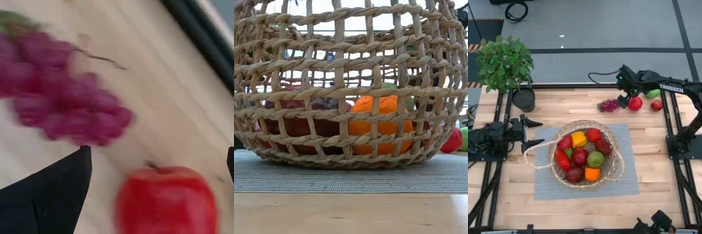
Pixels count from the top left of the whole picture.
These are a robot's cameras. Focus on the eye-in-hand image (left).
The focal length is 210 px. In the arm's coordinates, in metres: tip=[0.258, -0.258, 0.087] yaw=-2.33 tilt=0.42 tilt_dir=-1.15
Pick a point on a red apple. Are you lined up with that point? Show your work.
Red apple: pixel (165, 199)
Where the gripper would land: (139, 140)
Error right in the image ≈ 0.010 m
Error up in the image ≈ -0.035 m
Image right, in the arm's axes = (cos(yaw), sin(yaw)) = (cos(-2.33), sin(-2.33)) = (-0.688, -0.725)
Image up, in the arm's axes = (-sin(yaw), cos(yaw)) = (0.725, -0.688)
Move = error right × image right + error up × image up = 0.010 × (-0.688, -0.725) + (-0.035) × (0.725, -0.688) = (-0.032, 0.017) m
New position = tip + move = (0.258, -0.258) + (-0.032, 0.017) = (0.226, -0.241) m
Distance to move = √((-0.032)² + 0.017²) = 0.036 m
Lined up (within 0.02 m)? 0.036 ≥ 0.02, so no
